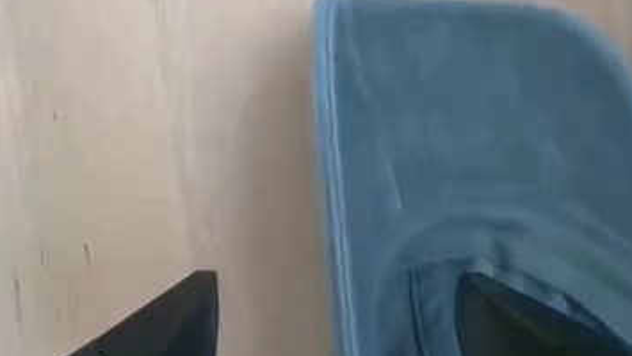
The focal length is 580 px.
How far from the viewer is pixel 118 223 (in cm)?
19.4

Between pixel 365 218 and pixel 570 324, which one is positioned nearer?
pixel 570 324

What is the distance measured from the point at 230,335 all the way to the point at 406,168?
0.290 ft

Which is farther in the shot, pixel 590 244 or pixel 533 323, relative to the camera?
pixel 590 244

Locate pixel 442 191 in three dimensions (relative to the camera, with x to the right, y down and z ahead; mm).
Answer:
(47, 5, 220)

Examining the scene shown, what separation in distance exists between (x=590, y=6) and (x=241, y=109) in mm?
159

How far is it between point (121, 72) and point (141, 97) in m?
0.011

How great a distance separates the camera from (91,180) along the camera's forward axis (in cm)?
19.3

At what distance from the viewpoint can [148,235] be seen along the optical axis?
19.7 centimetres

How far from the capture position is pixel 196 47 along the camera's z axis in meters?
0.208

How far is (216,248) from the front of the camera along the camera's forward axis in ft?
0.667

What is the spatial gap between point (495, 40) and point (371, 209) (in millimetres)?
80

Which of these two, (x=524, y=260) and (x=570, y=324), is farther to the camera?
(x=524, y=260)

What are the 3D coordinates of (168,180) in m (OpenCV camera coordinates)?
(-0.052, 0.001, 0.201)

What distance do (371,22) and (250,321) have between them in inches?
4.58

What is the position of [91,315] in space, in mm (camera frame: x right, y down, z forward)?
(-76, 47, 189)

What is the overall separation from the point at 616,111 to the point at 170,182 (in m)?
0.167

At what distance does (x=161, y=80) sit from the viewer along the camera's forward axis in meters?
0.204

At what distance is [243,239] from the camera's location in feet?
0.677

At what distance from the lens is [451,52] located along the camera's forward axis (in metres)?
0.222

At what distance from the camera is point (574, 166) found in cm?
22.7
